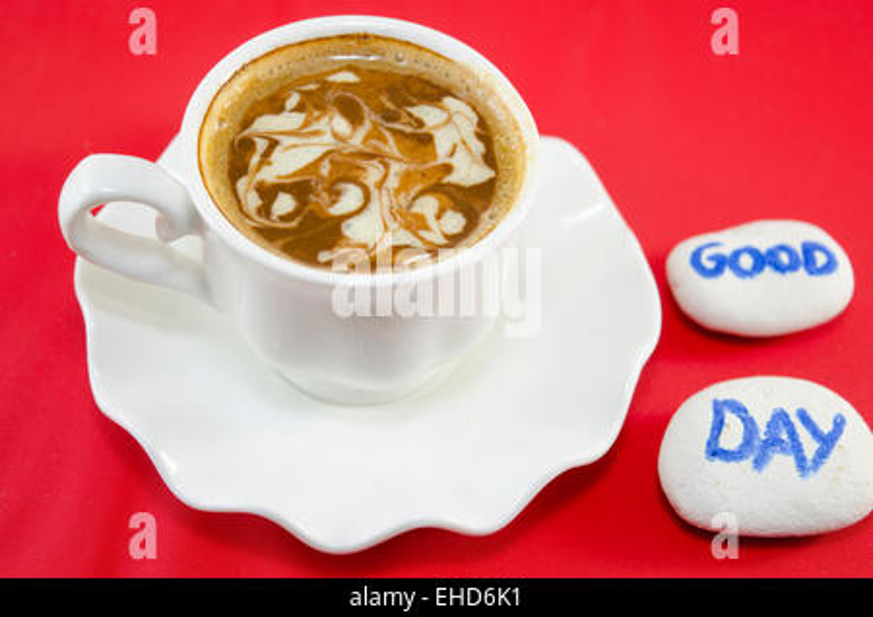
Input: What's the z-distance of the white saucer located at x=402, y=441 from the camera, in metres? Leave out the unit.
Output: 0.37
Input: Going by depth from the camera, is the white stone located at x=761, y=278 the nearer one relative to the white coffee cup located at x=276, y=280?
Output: no
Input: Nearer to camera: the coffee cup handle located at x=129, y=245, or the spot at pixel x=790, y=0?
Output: coffee cup handle located at x=129, y=245
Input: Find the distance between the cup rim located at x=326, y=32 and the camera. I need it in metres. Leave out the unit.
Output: 0.39
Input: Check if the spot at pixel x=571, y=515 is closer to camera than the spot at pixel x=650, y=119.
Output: yes
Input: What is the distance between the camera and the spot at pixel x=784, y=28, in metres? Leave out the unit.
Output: 0.51
